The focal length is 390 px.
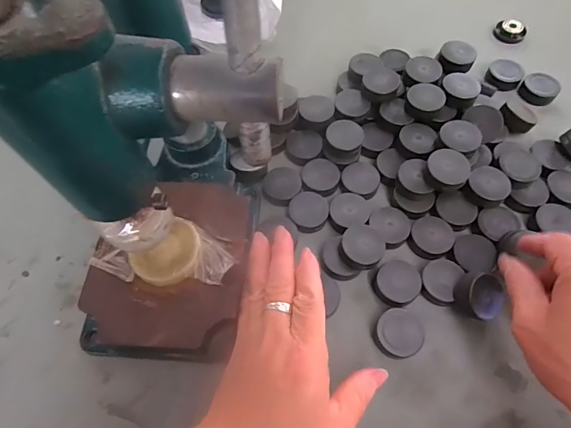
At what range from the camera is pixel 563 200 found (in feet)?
1.052

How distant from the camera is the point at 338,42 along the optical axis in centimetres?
44.5

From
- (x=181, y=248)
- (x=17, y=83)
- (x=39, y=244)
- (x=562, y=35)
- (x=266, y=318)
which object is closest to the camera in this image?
(x=17, y=83)

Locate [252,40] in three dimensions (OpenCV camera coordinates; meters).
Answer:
(-0.013, -0.065, 0.146)

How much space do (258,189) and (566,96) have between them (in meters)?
0.325

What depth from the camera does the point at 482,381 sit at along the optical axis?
10.54 inches

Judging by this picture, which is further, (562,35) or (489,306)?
(562,35)

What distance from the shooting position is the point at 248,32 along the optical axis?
14.4 centimetres

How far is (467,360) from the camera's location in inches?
10.79

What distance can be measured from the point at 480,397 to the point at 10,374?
33.0 cm

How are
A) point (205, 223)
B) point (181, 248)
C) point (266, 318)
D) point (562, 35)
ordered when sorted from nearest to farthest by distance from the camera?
point (266, 318)
point (181, 248)
point (205, 223)
point (562, 35)

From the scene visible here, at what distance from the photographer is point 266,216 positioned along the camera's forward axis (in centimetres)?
32.8

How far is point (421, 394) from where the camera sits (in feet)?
0.855

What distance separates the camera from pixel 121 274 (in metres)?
0.278

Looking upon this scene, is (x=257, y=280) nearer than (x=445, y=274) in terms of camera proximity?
Yes

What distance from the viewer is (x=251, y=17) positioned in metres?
0.141

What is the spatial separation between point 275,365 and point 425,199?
187 mm

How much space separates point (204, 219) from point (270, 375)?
5.27 inches

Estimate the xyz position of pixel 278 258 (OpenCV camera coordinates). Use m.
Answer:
(-0.005, 0.030, 0.264)

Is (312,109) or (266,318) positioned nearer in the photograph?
(266,318)

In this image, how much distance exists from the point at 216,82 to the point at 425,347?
0.228m

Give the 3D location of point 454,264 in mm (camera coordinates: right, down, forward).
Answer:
(127, 38, 293)

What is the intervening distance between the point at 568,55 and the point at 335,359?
0.411 meters
